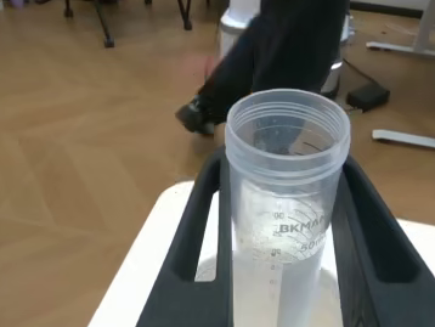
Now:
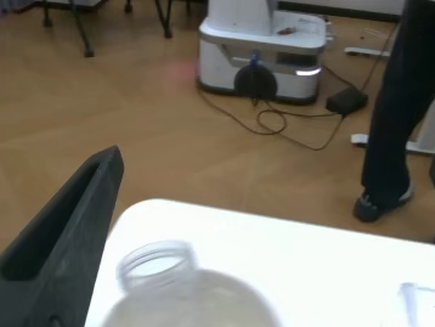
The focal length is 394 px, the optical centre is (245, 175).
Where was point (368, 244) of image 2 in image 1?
[420, 232]
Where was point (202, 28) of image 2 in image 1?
[223, 20]
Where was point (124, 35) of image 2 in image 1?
[144, 27]
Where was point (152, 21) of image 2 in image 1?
[172, 12]
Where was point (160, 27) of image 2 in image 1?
[180, 19]
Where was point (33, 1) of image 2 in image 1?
out of view
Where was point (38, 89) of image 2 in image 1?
[59, 78]
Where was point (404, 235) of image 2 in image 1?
hidden
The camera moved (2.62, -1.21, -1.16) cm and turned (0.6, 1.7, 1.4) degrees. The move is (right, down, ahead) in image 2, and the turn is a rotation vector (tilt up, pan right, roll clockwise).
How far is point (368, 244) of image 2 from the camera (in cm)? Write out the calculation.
Match in image 1: (420, 232)
Lens distortion: small
Corrected for the turn = (420, 232) rotated by (-0.6, -1.7, -1.4) degrees = (408, 231)
Disparity in x = 408 - 368 = 40 px
Pixels from centre = 408 - 245 = 163 px
Depth = (focal length · move right - pixels from centre · move ahead) / disparity = (394 · 2.62 - 163 · (-1.16)) / 40 = (1032.28 - (-189.08)) / 40 = 1221.36 / 40 = 30.5 cm
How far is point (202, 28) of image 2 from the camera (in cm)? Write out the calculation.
Match in image 1: (223, 20)
Lens distortion: small
Corrected for the turn = (223, 20) rotated by (-0.6, -1.7, -1.4) degrees = (208, 25)
Disparity in x = 208 - 202 = 6 px, too small to triangulate
Depth ≈ 173.2 cm
